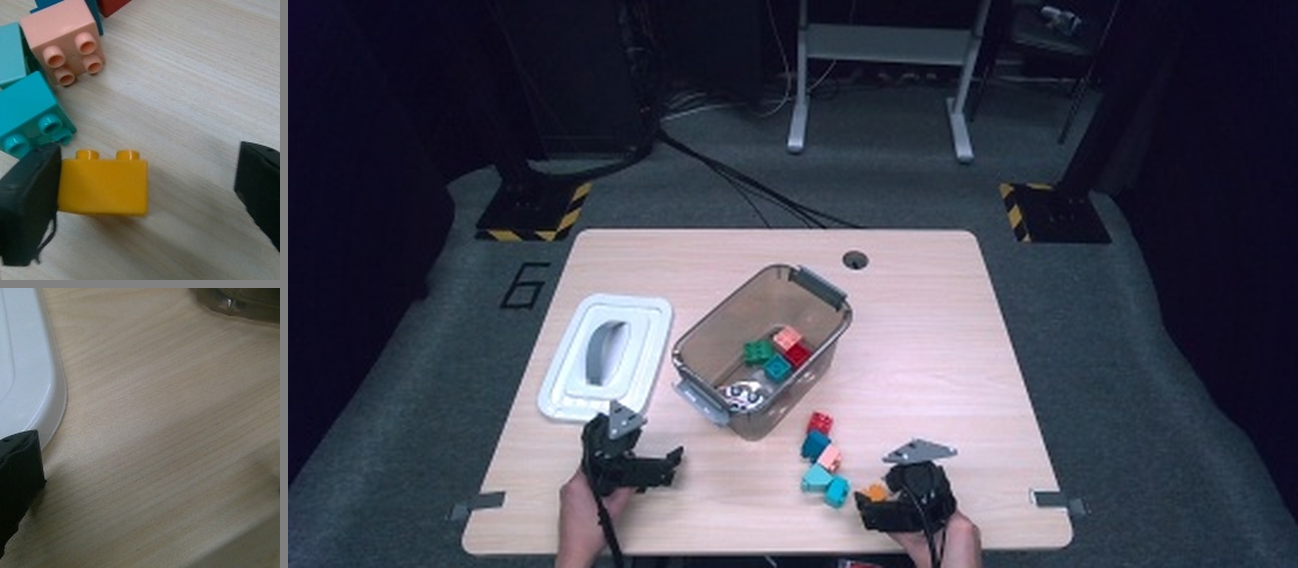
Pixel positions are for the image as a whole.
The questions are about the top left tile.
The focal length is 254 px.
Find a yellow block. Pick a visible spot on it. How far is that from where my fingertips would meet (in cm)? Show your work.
Where the fingertips would meet: at (147, 159), depth ≈ 11.2 cm
Yellow block: at (104, 185), depth ≈ 8.7 cm
Forward = object depth − fingertip depth = 8.7 − 11.2 = -2.5 cm
Right of the fingertips ≈ -1.7 cm
Down from the fingertips ≈ 0.7 cm
Straight-line distance = √(forward² + right² + down²) = √((-2.5)² + (-1.7)² + 0.7²) = 3.1 cm
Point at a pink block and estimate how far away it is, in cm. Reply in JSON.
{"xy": [68, 37], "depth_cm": 11.4}
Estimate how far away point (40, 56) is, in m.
0.117
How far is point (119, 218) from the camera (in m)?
0.115
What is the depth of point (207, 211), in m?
0.114
